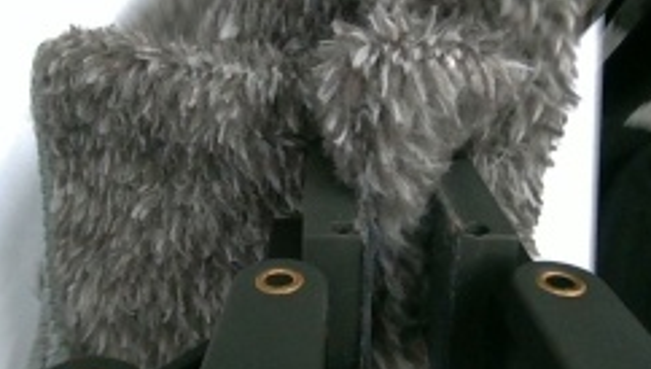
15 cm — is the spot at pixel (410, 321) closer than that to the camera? Yep
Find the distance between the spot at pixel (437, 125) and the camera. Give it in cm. Approximately 8.8 cm
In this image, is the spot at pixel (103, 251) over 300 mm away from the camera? Nope
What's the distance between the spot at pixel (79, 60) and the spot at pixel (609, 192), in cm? Approximately 32.8 cm
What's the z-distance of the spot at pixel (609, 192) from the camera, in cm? Approximately 35.2 cm
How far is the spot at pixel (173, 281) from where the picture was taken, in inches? Approximately 4.5 in
